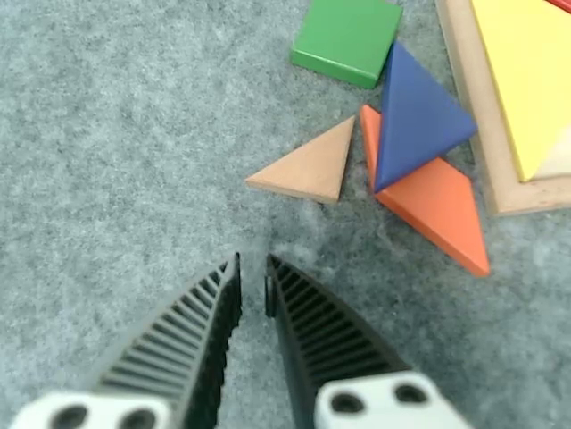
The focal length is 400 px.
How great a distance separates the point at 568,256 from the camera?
0.146 meters

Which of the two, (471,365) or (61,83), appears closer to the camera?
(471,365)

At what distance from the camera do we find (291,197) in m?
0.157

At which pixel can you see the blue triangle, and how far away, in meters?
[415, 117], 0.144 meters

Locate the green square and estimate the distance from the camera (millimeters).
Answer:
(348, 37), 157 millimeters

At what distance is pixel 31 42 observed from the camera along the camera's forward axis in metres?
0.178

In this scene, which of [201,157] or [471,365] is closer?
[471,365]

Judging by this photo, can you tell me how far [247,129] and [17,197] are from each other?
0.097m

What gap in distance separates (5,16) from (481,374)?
0.809 feet

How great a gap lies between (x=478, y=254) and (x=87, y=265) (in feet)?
0.471

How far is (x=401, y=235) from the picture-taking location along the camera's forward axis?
151 millimetres

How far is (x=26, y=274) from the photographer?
157 millimetres

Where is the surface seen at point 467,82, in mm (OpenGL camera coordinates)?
(70, 51, -154)

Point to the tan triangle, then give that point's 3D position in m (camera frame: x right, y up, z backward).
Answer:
[308,169], at (0.009, 0.017, -0.147)

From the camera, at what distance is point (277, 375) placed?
0.142 meters

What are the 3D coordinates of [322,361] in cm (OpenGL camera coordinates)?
(0.8, -3.1, -8.6)

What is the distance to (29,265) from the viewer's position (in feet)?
0.517

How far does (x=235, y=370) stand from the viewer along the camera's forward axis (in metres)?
0.143

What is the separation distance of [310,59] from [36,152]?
119 millimetres
